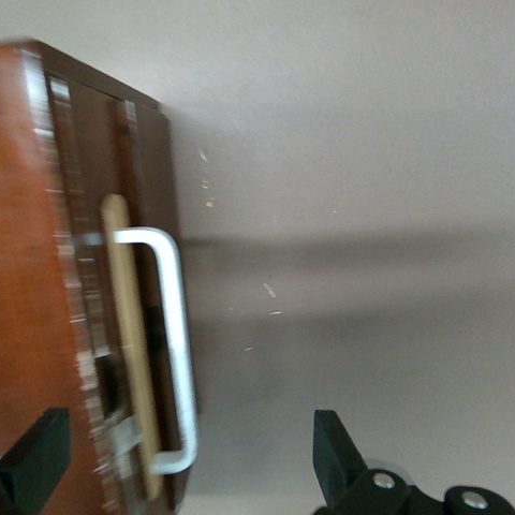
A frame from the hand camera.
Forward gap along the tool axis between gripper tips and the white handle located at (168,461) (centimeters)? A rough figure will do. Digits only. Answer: 9
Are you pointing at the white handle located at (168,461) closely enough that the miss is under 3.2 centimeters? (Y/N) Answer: N
